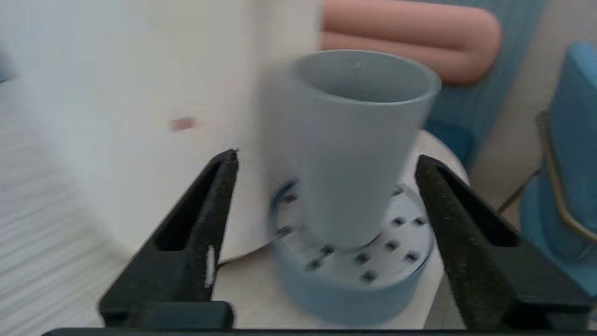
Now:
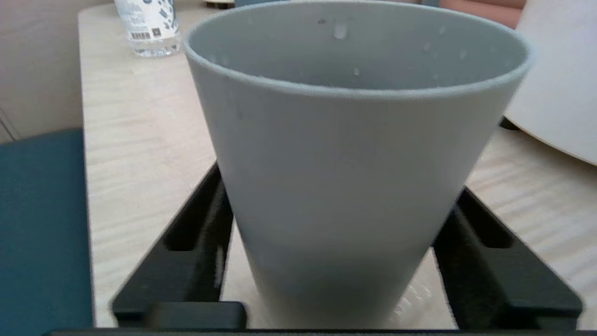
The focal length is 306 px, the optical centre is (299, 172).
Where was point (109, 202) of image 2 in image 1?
out of view
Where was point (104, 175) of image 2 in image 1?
out of view
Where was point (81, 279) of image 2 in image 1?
out of view
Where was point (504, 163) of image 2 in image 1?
[87, 268]
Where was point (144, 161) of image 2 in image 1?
out of view
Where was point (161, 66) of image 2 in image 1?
out of view
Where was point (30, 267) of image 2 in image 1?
out of view
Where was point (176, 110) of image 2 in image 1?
out of view
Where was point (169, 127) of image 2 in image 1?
out of view
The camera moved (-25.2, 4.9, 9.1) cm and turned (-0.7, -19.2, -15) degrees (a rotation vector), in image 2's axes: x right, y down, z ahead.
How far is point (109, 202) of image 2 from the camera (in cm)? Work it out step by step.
In image 1: out of view, so can't triangulate
Depth ≈ 18.9 cm
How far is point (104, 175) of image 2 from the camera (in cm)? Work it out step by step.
In image 1: out of view, so can't triangulate
Depth ≈ 21.1 cm
